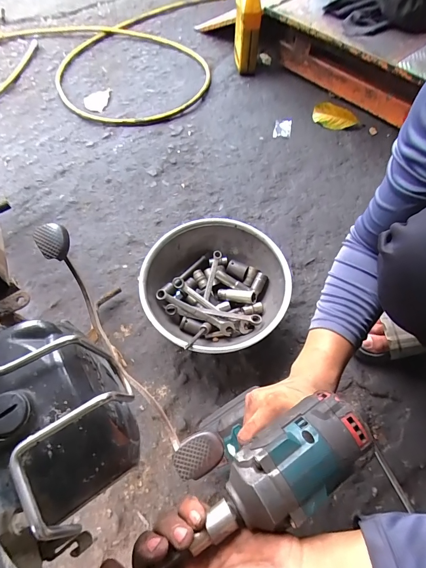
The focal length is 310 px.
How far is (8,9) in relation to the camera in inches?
57.25

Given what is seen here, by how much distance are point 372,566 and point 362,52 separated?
0.926 m

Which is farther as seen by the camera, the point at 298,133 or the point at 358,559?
the point at 298,133

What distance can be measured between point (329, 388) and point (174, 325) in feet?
1.013

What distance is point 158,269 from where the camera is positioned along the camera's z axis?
0.630 metres

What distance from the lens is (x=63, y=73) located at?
3.519 feet

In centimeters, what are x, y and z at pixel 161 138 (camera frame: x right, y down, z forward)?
(-14.7, -41.3, 87.8)

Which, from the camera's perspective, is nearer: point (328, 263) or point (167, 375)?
point (167, 375)

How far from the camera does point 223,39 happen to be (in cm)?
112.6

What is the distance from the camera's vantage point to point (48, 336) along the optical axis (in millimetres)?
210

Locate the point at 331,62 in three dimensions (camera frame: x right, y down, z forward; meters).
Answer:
(0.319, -0.597, 0.834)

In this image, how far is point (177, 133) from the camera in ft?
2.860

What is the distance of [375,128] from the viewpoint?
33.44 inches

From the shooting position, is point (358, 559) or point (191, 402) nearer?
point (358, 559)

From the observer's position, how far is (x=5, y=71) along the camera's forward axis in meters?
1.073

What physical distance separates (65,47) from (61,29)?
0.132 m

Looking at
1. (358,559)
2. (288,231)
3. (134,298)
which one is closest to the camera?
(358,559)

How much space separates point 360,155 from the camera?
0.807m

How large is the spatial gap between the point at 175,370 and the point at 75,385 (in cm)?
38.6

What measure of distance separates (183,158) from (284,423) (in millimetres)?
752

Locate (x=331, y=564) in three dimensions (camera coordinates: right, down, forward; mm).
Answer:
(80, 188, 208)

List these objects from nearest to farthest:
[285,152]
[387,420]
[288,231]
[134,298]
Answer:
1. [387,420]
2. [134,298]
3. [288,231]
4. [285,152]

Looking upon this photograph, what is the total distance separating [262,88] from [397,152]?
802 mm
